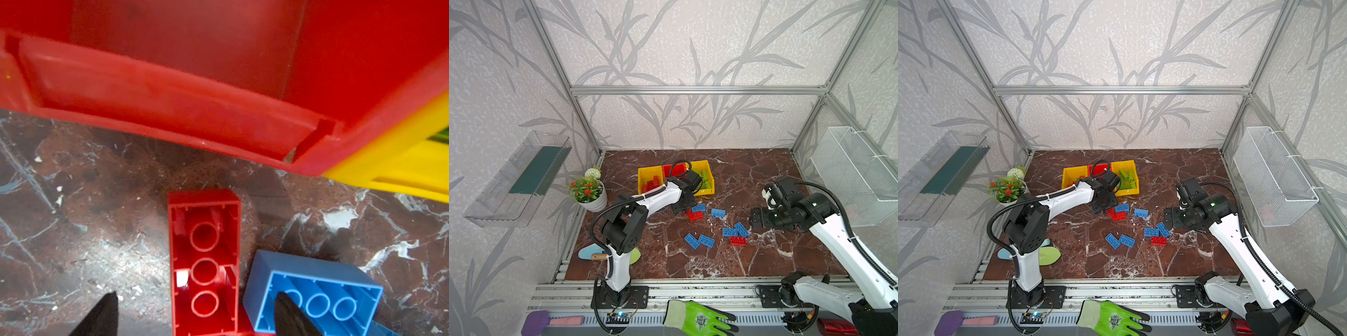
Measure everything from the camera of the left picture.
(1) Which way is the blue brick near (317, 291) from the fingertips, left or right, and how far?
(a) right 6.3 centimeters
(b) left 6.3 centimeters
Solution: a
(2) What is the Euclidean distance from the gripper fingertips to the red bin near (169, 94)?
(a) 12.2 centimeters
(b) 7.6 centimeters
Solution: b
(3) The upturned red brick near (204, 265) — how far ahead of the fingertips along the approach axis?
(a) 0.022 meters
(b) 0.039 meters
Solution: a
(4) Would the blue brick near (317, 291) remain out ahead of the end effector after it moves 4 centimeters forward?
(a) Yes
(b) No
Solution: b
